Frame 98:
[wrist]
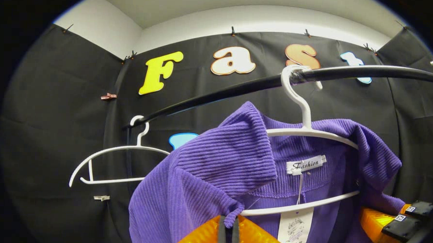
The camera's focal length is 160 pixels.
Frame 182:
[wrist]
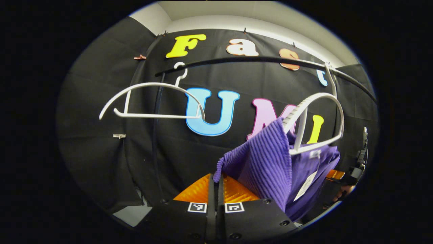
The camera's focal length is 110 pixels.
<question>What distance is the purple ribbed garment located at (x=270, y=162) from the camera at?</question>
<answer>Roughly 7.9 cm.</answer>
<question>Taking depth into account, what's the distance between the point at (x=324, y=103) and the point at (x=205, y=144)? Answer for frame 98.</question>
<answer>Roughly 71.6 cm.</answer>
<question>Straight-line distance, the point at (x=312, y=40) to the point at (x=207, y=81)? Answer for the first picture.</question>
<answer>Roughly 72.9 cm.</answer>
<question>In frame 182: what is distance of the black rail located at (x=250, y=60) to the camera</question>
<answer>Roughly 18.5 cm.</answer>
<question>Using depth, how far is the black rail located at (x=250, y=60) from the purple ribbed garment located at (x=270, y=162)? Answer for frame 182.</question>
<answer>Roughly 21.9 cm.</answer>
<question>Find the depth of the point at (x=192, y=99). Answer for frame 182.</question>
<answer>Roughly 61.5 cm.</answer>
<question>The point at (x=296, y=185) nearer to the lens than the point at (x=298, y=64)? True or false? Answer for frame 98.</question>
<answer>True.</answer>
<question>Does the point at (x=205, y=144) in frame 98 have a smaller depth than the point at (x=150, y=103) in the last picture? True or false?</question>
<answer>True.</answer>
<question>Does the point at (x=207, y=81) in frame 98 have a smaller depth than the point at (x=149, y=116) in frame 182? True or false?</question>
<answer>False.</answer>
